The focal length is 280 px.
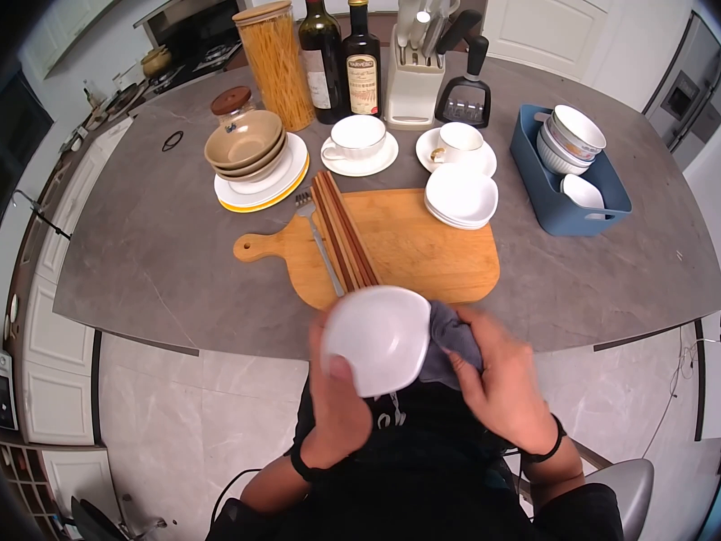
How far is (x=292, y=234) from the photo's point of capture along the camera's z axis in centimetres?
39.8

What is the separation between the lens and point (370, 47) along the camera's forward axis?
1.157 ft

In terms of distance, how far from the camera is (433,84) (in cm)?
36.6

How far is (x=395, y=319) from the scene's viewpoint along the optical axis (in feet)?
0.74

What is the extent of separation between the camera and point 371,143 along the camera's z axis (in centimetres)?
40.5

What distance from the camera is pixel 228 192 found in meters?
0.44

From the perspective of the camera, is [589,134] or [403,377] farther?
[589,134]

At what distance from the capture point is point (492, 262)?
0.36m

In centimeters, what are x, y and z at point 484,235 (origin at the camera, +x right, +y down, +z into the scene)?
(18.0, -5.1, 37.4)

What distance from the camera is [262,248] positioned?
0.40m

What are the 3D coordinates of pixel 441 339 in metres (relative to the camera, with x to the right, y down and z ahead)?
(0.068, 0.058, 0.224)

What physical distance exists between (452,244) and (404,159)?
181 mm

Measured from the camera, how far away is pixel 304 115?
49.8 centimetres

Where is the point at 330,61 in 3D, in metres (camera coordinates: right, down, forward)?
(-0.059, -0.370, 0.388)

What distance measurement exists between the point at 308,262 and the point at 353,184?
0.15m

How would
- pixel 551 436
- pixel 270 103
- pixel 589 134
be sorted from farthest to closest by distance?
pixel 270 103 > pixel 589 134 > pixel 551 436

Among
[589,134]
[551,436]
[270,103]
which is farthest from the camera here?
[270,103]

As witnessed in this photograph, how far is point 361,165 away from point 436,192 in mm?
151

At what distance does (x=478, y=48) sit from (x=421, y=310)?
46.2cm

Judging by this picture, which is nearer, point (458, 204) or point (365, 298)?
point (365, 298)

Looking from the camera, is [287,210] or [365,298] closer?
[365,298]

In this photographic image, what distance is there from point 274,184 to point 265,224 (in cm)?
7.1

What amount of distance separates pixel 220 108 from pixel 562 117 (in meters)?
0.63
